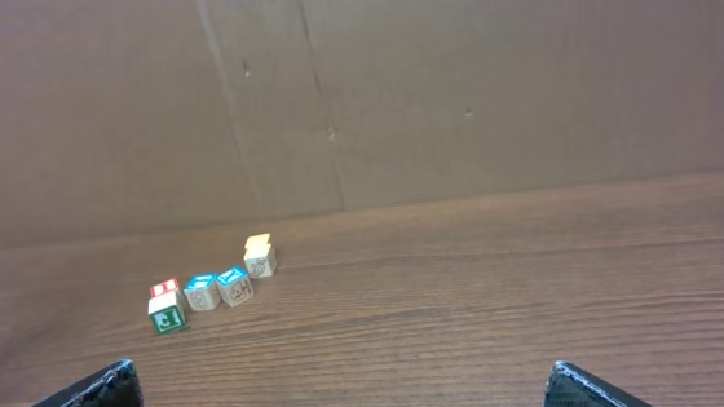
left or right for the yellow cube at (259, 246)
left
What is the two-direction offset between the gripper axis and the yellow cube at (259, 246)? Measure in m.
0.105 m to the left, 0.166 m down
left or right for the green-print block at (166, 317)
left
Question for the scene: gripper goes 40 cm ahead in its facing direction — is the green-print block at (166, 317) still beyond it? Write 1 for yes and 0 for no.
0
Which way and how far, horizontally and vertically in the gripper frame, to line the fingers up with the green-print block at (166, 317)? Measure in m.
0.190 m to the left, 0.201 m down
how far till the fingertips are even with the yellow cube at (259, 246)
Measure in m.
around 0.401 m
